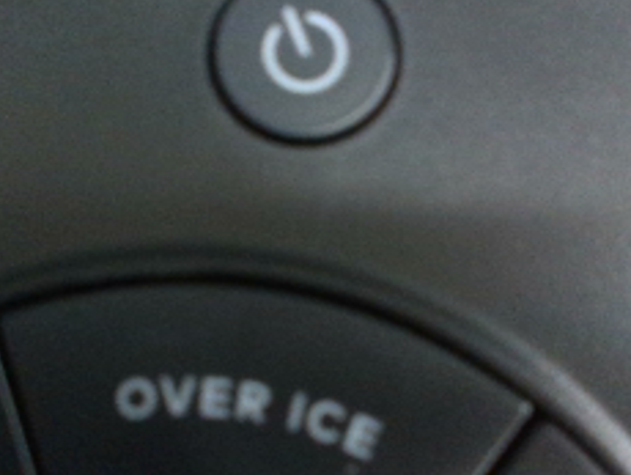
| distance the point at (558,457) to the wedge-shaped key seen at (251,404) | 18 mm |
| distance from camera to the wedge-shaped key seen at (251,404) | 50 mm |
| the point at (212,215) depth (from camera) | 53 mm |
| the point at (377,237)–the point at (325,330) distance | 7 mm |
| Distance (the point at (182,259), the point at (207,17)) | 16 mm |
| the point at (182,259) observed depth | 52 mm |
| the point at (207,17) depth | 55 mm |
